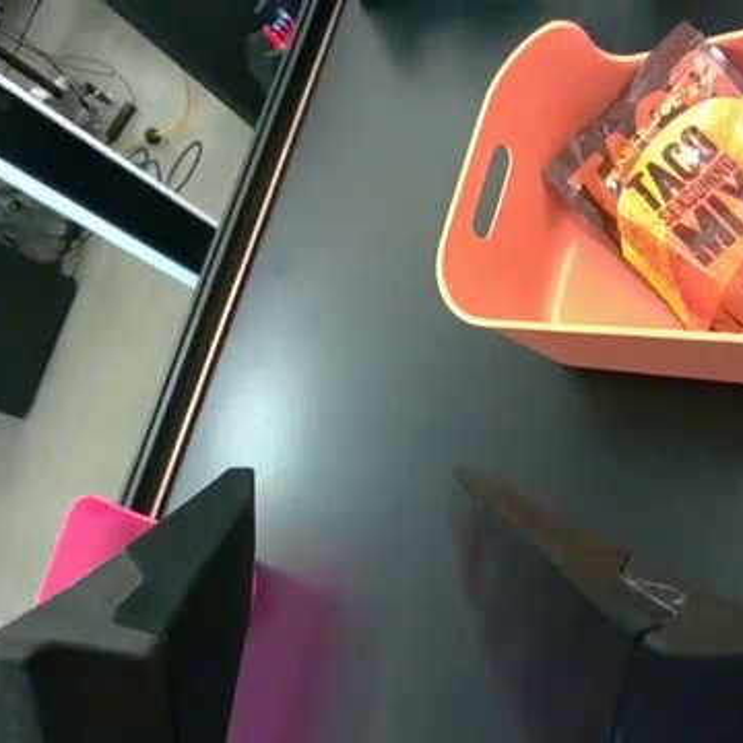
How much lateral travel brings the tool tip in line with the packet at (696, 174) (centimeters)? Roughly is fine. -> right 15
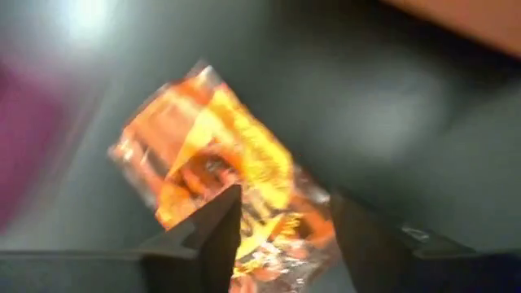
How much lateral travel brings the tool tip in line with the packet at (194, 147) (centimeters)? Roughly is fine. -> left 4
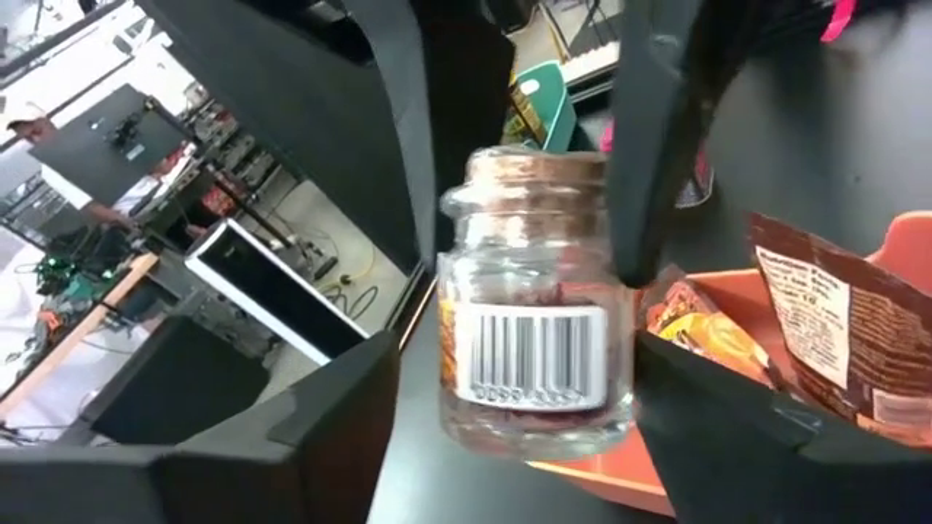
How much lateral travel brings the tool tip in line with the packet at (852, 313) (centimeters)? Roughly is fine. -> right 13
